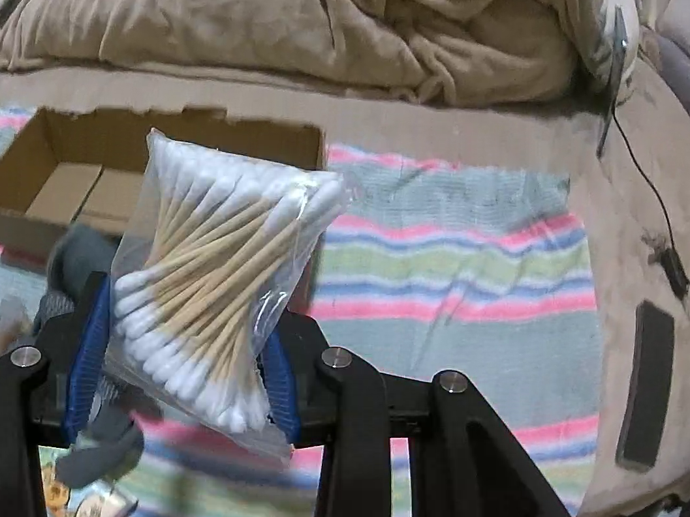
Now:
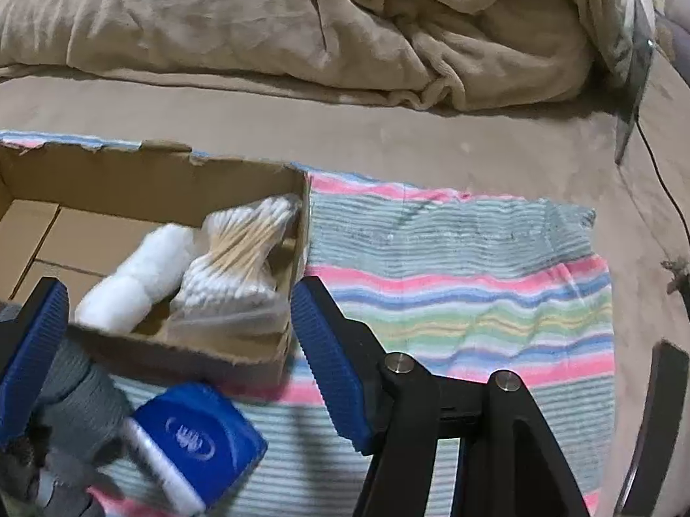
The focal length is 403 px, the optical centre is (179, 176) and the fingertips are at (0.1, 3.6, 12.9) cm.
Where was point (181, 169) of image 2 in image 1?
[218, 127]
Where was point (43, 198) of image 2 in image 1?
[87, 161]
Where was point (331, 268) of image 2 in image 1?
[343, 217]
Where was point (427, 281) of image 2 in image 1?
[424, 231]
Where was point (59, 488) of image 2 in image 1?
[106, 404]
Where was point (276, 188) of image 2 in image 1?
[297, 147]
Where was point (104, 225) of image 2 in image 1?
[144, 182]
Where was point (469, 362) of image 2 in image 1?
[464, 292]
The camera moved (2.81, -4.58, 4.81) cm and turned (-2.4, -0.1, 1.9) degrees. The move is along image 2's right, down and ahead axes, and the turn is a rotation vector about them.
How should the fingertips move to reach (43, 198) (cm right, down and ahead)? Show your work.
Match in image 1: (87, 161)
Lens distortion: small
Without the rotation = (87, 161) rotated by (2.4, 0.1, -1.9) degrees = (87, 147)
Parallax in y = 147 - 198 = -51 px
Pixels from centre = 147 - 176 = -29 px
Depth = (focal length * move down - pixels from centre * move ahead) / parallax = (403 * (-4.58) - (-29) * 4.81) / (-51) = (-1845.74 - (-139.49)) / (-51) = -1706.25 / (-51) = 33.5 cm
Right of the camera: about -11.8 cm
Down from the camera: about 1.9 cm
From the fingertips = (right, down, depth) - fingertips = (-11.8, 1.9, 33.5) - (0.1, 3.6, 12.9) = (-11.9, -1.7, 20.6) cm
Between the fingers? no
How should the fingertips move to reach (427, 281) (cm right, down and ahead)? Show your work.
Match in image 1: (424, 231)
Lens distortion: too large to triangulate
Depth: about 22.9 cm
Right of the camera: about 16.8 cm
Down from the camera: about 7.1 cm
From the fingertips = (right, down, depth) - fingertips = (16.8, 7.1, 22.9) - (0.1, 3.6, 12.9) = (16.7, 3.5, 10.0) cm
Between the fingers? no
